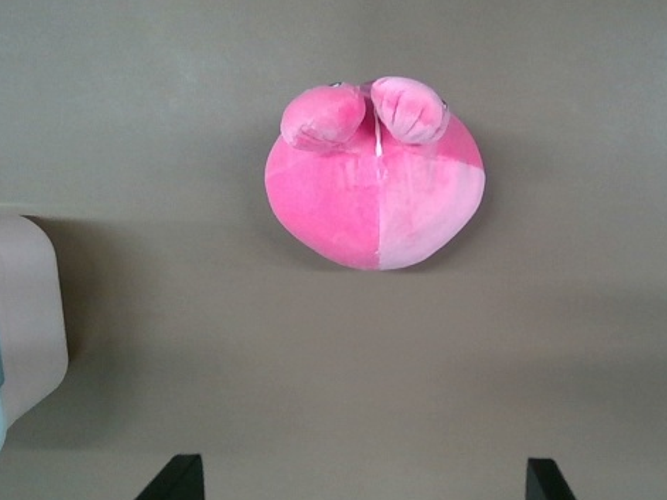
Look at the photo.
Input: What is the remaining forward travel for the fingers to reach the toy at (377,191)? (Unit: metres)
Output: About 0.255 m.
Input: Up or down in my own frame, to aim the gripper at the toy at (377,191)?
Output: Up.
